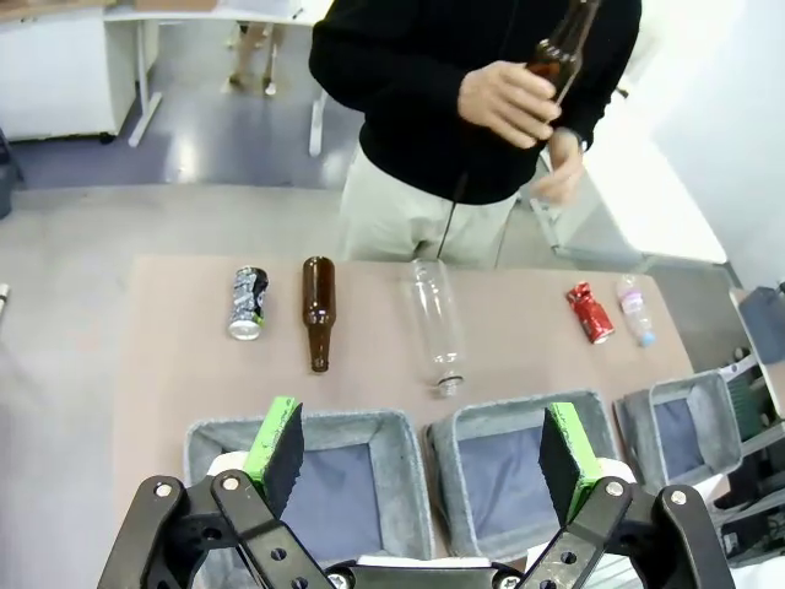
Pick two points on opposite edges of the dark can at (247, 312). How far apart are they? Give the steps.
Actual size ≈ 11.5 cm
Opposite edges: (244, 340), (253, 267)
Size in pixels = √((253 − 244)² + (340 − 267)²) = 74 px
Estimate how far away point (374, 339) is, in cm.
72.9
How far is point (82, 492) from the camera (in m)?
1.127
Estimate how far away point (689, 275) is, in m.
2.704
